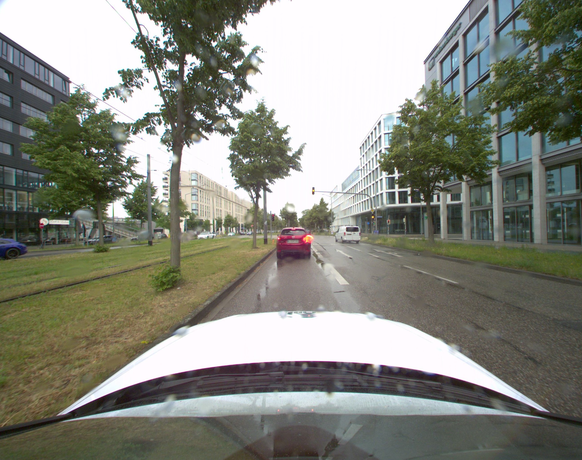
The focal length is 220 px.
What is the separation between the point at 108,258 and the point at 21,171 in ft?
117

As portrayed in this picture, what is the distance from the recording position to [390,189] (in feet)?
166

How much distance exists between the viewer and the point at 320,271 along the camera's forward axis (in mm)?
7837

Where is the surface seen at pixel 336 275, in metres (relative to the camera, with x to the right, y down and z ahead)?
(1.33, 1.50, 7.00)

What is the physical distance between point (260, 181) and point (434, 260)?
10237 mm

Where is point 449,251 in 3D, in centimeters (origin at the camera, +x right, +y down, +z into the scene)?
(830, 121, 1172)

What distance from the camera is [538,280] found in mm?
6234

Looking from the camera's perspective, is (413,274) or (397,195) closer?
(413,274)

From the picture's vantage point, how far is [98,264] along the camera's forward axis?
381 inches

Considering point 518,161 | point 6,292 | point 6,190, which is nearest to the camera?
point 6,292

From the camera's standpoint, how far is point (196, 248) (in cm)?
1728

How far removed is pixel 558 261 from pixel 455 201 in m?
46.6

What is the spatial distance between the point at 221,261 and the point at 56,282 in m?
5.09

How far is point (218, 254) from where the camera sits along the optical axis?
12.5m

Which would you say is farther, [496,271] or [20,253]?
[20,253]

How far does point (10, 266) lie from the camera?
9812mm

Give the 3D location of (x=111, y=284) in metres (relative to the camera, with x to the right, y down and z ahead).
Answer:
(-5.07, 1.51, 6.03)

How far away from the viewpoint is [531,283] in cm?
581

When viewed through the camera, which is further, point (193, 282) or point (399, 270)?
point (399, 270)

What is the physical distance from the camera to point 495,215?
73.0 ft

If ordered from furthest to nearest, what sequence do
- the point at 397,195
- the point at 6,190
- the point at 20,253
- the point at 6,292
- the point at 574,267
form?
the point at 397,195
the point at 6,190
the point at 20,253
the point at 574,267
the point at 6,292

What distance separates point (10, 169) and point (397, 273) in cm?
5004

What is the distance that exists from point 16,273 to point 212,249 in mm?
9328
